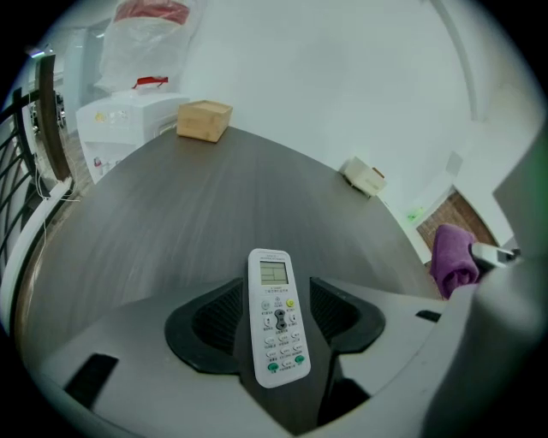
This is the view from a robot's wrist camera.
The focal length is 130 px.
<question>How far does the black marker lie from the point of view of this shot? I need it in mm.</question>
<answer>Not found</answer>
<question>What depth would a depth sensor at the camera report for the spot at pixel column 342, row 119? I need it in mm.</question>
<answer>466 mm</answer>
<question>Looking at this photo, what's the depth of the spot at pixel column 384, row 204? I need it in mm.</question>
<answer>796 mm</answer>
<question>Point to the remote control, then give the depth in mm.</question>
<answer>column 274, row 295, 111 mm</answer>
